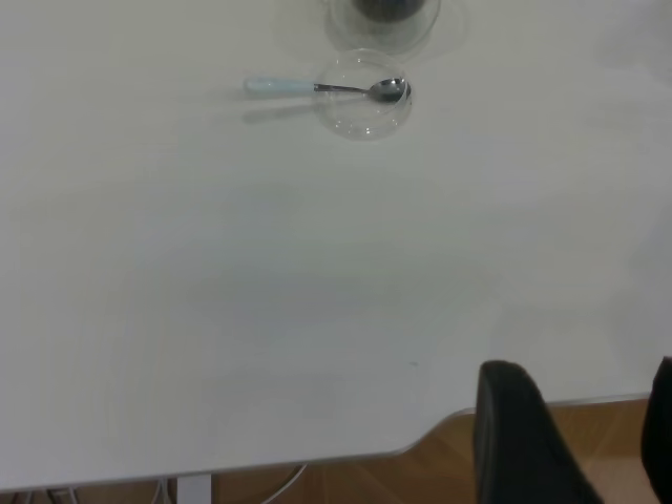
[INFO] the point at <293, 427> camera depth: 46cm
[INFO] the point at <92, 102> camera depth: 57cm
[INFO] the point at <146, 149> camera depth: 55cm
[INFO] the point at <249, 320> camera depth: 49cm
[INFO] the point at <203, 443> camera depth: 45cm
